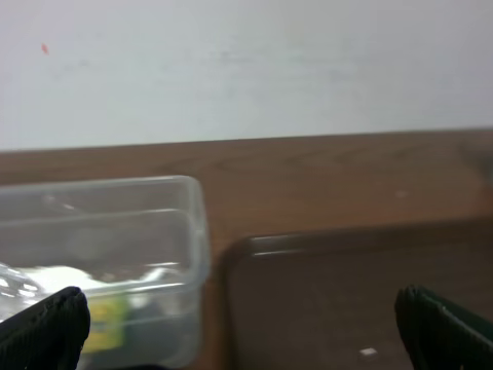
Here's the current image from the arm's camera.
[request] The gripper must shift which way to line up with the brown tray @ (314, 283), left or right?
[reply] Right
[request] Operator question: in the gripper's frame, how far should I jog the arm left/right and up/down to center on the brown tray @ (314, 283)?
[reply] 71 millimeters right, then 151 millimeters down
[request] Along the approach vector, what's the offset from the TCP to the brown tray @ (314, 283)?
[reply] 173 millimeters
